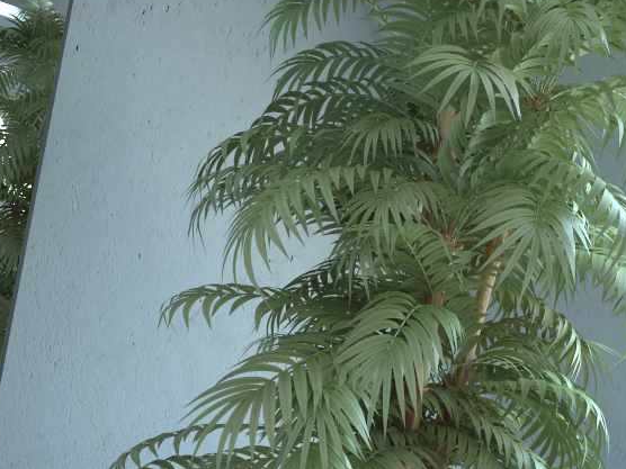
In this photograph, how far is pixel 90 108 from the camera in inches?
96.8

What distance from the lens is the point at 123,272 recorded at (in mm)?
2523

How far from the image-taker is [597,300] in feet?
8.75

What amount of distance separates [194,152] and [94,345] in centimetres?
56

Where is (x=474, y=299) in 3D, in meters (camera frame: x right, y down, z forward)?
(0.27, 0.11, 1.66)

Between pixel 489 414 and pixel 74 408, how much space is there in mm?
1226

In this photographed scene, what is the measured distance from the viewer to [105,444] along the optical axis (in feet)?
8.26

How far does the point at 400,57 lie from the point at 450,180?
0.23 meters

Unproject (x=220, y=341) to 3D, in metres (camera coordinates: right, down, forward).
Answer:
(-0.25, 0.29, 2.69)

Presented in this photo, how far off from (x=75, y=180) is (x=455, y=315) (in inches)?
48.0

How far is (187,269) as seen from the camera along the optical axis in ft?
8.61

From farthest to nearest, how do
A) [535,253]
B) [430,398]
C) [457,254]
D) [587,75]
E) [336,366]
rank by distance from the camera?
1. [587,75]
2. [457,254]
3. [430,398]
4. [336,366]
5. [535,253]

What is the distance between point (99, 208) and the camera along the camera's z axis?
2483 mm

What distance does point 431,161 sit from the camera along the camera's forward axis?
1.71 m

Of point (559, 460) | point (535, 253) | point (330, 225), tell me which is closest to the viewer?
point (535, 253)

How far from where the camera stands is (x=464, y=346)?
1683mm

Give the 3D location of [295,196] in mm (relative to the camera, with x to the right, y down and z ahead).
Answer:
(-24, -51, 1355)

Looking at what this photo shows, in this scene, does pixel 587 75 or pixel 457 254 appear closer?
pixel 457 254

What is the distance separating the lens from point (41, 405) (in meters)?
2.42

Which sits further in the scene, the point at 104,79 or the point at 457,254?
the point at 104,79

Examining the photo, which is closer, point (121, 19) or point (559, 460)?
point (121, 19)

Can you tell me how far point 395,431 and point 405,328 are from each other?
26cm

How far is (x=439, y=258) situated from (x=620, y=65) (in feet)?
3.17
